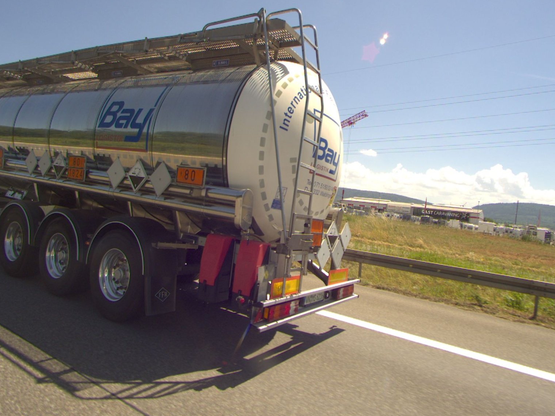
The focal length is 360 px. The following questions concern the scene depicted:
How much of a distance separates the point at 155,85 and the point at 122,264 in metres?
2.46

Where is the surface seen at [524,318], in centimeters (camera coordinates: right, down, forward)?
(508, 218, 718)

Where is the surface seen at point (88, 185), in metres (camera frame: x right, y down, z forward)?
(-2.48, -0.28, 4.89)

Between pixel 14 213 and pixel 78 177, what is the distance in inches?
69.7

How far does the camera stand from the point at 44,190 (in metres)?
7.15

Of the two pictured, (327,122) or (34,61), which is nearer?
(327,122)

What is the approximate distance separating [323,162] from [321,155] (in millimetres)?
61

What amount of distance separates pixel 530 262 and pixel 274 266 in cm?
1478

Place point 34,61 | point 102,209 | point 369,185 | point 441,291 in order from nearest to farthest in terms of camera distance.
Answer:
point 369,185
point 102,209
point 34,61
point 441,291

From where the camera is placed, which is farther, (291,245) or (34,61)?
(34,61)

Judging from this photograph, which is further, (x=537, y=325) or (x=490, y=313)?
(x=490, y=313)

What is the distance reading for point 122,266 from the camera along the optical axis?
4.20m

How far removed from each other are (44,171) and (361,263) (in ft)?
16.6

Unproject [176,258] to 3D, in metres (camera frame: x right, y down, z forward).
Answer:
(-1.01, 0.49, 3.69)

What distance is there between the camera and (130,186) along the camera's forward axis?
433 cm

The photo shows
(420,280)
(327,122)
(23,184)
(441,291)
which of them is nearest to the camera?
(327,122)

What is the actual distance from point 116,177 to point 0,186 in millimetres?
4755

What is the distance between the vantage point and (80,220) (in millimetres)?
4929

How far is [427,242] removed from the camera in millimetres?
18928

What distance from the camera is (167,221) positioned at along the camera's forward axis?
5389 mm

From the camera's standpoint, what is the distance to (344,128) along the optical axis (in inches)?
123

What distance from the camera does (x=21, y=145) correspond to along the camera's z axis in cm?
614

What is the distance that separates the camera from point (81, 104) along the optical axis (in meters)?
5.29
